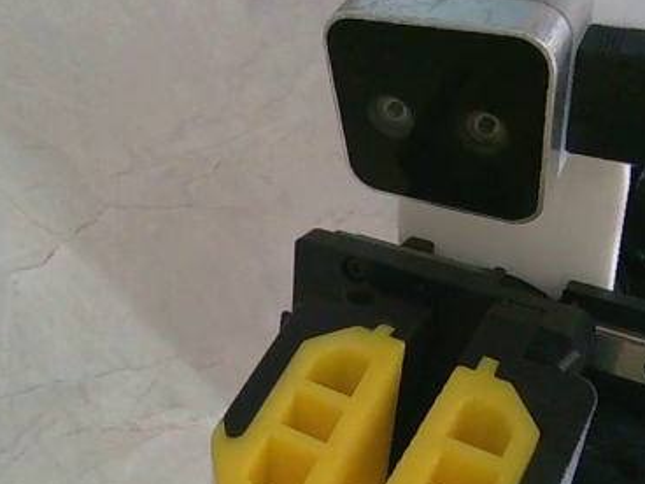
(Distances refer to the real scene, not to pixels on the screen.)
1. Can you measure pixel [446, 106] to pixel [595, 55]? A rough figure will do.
3 centimetres
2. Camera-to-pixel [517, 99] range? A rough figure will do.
12 centimetres
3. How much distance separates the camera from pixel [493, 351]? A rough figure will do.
13 centimetres
